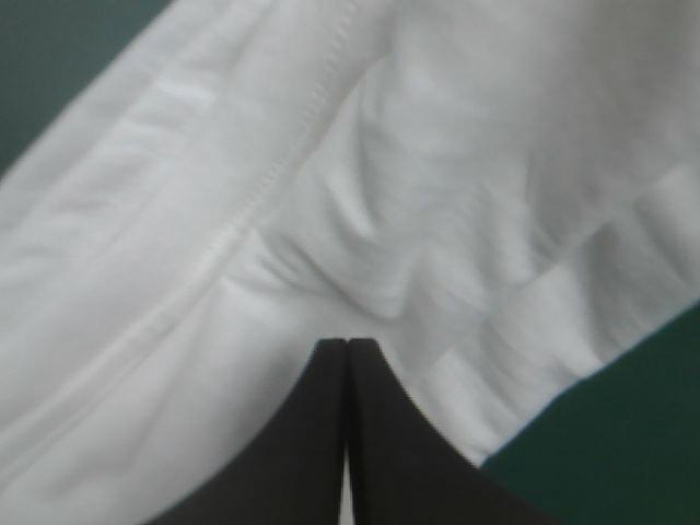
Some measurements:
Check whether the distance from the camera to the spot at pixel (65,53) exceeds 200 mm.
No.
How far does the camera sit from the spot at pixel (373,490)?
Its depth is about 65 mm.
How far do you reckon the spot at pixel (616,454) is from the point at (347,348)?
About 125 mm apart.
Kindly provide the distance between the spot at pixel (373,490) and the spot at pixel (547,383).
Roughly 113 mm in a straight line.
